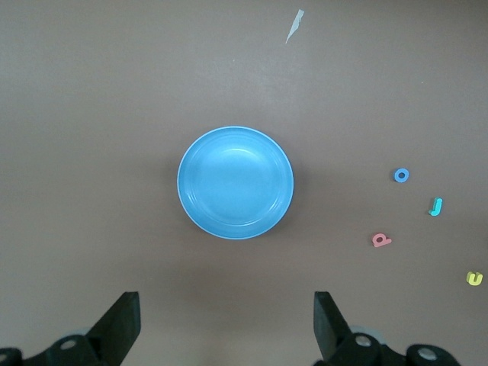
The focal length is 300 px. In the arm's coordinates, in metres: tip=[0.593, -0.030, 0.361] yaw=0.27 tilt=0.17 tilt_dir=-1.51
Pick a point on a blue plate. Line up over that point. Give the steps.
Blue plate: at (234, 171)
Spot straight below the gripper: (247, 169)
Gap right in the image: about -0.023 m
Gap up in the image: about -0.004 m
Image right, in the arm's axes = (cos(yaw), sin(yaw)) = (cos(0.27), sin(0.27)) = (0.964, 0.267)
Image up, in the arm's axes = (-sin(yaw), cos(yaw)) = (-0.267, 0.964)
Move = gap right * image right + gap up * image up = -0.023 * (0.964, 0.267) + (-0.004) * (-0.267, 0.964) = (-0.021, -0.010) m
Target = tip + move = (0.593, -0.030) + (-0.021, -0.010) = (0.572, -0.040) m
Distance to move = sqrt((-0.021)^2 + (-0.010)^2) = 0.023 m
Already lined up (within 0.02 m)? 0.023 >= 0.02, so no
